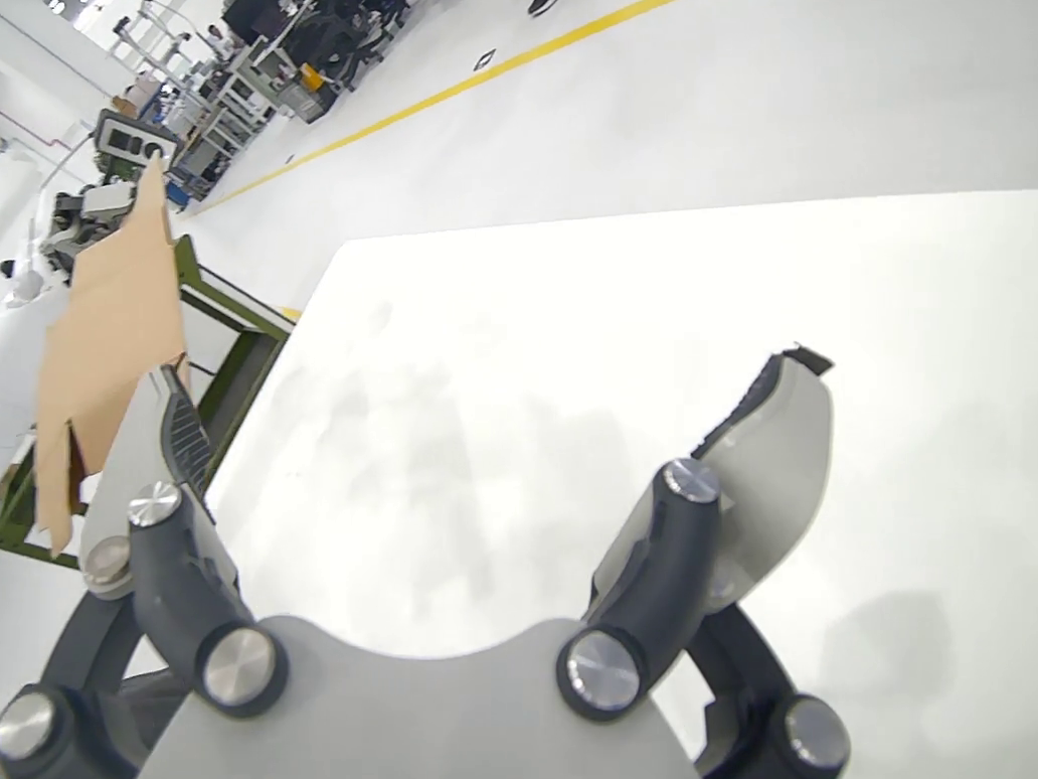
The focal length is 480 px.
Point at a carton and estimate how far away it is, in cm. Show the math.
Location: (110, 337)
Opposite edges: (42, 530), (167, 211)
Size in pixels = √((167 − 42)² + (530 − 211)²) = 343 px
True size ≈ 19.7 cm
Depth = focal length × true size ÷ size in pixels = 480 × 19.7 ÷ 343 = 27.6 cm
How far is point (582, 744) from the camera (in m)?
0.049
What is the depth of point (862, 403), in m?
0.232
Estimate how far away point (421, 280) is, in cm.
57.8
